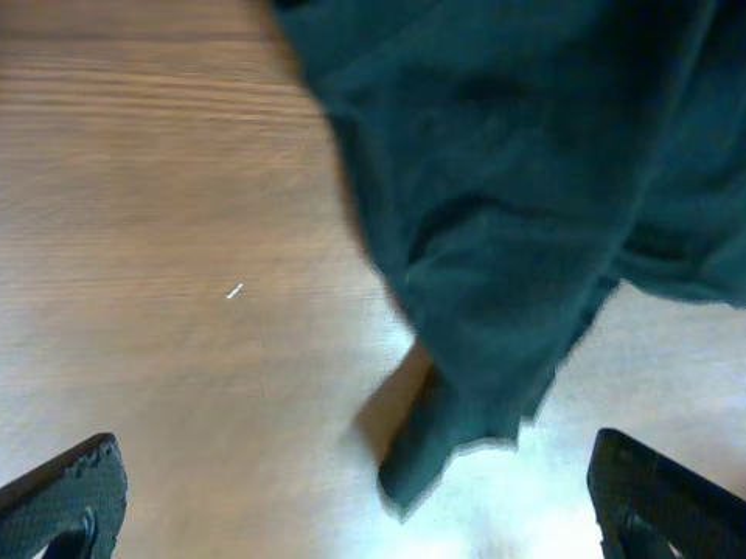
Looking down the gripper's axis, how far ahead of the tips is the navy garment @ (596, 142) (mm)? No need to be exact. 122 millimetres
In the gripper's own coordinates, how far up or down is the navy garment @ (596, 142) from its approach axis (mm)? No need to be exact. Up: 36 millimetres
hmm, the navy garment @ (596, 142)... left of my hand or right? Right
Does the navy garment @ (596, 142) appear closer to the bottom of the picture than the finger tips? No
